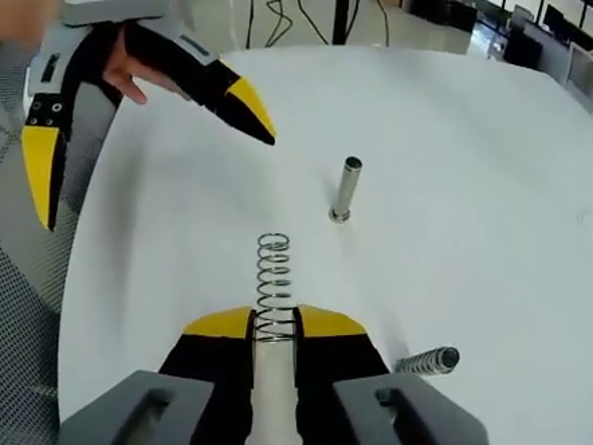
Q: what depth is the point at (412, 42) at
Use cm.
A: Roughly 270.6 cm
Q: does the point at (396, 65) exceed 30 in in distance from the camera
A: Nope
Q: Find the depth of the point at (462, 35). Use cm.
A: Roughly 334.3 cm
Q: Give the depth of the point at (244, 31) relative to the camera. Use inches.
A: Roughly 88.7 in
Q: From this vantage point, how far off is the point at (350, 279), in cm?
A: Roughly 19.5 cm
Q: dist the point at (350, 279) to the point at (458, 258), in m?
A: Roughly 0.097 m
